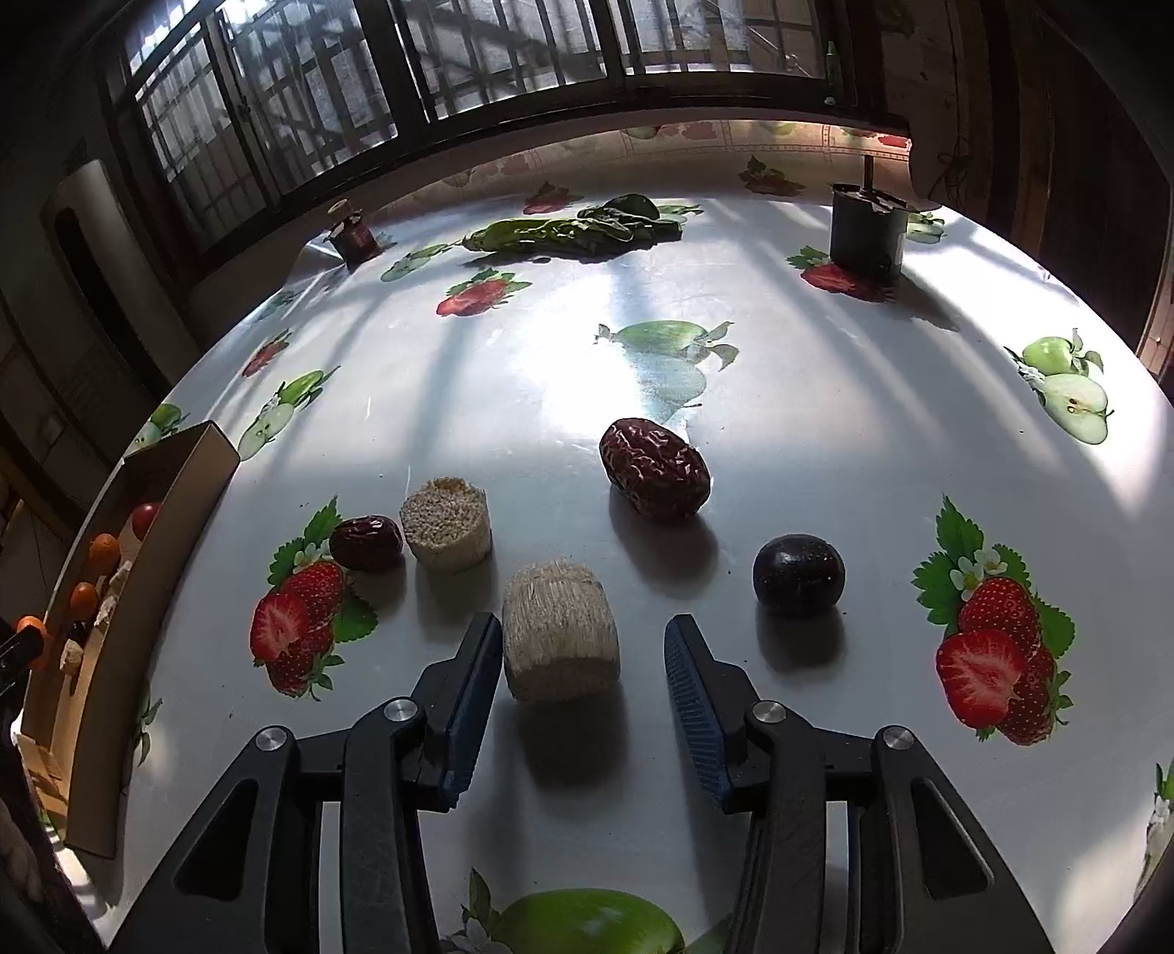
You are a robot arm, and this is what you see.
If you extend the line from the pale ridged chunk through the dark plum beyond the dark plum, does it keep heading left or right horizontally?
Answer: right
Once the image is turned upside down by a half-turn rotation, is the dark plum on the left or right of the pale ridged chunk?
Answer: left
